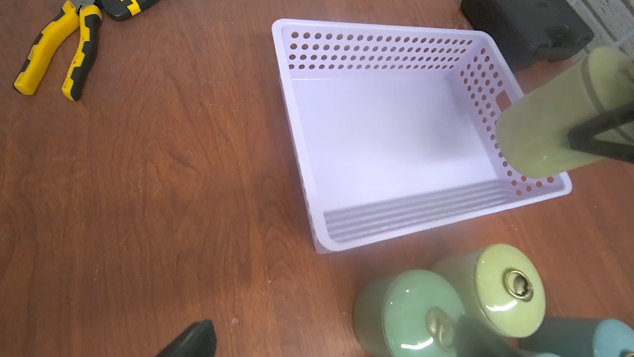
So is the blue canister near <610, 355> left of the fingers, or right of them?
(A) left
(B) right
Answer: B
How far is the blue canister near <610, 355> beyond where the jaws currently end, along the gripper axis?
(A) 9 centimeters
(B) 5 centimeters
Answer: A
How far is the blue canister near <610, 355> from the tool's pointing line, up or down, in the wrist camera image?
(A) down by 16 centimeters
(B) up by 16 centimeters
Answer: A
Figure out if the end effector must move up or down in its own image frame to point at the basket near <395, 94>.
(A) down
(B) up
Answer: B
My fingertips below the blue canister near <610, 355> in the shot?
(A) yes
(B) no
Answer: B
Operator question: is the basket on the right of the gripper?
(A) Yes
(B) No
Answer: A
